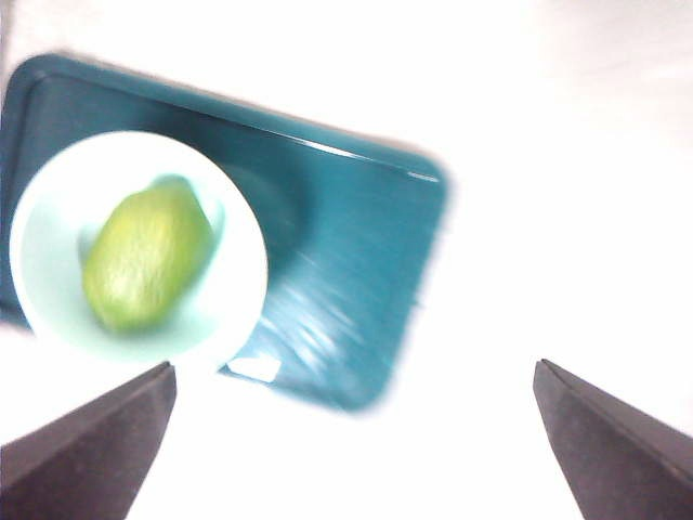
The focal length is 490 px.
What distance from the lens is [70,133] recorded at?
10.99 inches

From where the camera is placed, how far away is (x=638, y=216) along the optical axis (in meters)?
0.28

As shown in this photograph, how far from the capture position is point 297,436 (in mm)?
299

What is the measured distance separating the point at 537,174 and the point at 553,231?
34mm

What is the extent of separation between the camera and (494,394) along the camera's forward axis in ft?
0.97

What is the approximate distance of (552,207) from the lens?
0.923ft

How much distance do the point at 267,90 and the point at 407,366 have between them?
0.590 ft

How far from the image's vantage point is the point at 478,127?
276mm

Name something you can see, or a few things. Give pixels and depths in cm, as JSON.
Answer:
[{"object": "avocado", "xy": [146, 258], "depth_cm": 23.3}]

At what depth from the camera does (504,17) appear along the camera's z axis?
0.27m

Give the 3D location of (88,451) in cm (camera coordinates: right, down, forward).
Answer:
(-4.8, 3.5, 8.9)

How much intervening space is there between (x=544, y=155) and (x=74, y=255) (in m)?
0.26

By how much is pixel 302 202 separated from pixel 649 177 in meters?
0.20

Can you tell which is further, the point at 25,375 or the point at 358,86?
the point at 25,375

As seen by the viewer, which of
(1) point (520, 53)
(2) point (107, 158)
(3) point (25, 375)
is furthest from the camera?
(3) point (25, 375)

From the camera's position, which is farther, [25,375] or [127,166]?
[25,375]

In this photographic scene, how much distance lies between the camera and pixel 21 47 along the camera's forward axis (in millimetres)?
276

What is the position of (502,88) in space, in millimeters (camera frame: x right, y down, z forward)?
(82, -95, 273)
